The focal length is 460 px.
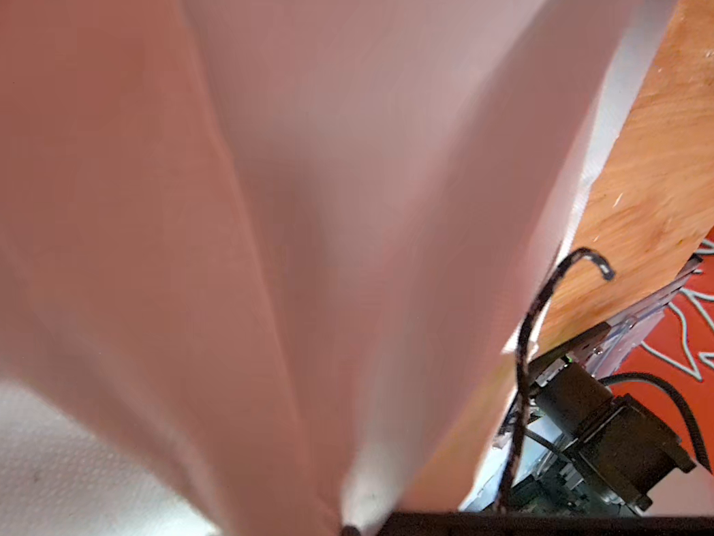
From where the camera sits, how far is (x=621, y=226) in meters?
0.399

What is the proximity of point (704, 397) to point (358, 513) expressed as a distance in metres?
0.803

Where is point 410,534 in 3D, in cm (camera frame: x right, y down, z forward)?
(1.2, 5.7, 10.3)

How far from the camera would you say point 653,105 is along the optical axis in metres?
0.304

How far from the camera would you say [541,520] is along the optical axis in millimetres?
106

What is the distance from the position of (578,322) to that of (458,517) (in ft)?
1.455

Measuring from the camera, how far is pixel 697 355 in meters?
0.704

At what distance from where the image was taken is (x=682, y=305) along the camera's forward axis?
70.6 centimetres

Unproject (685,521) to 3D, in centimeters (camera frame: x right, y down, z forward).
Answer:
(7.2, 5.2, 10.3)

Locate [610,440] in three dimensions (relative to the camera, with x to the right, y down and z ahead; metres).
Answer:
(0.241, 0.156, 0.452)

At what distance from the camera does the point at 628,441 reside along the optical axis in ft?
1.454

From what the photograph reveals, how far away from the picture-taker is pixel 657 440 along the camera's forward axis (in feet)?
1.423

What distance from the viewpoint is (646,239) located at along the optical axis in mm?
460

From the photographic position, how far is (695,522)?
0.103 meters

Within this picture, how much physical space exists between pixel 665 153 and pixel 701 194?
15.0 centimetres
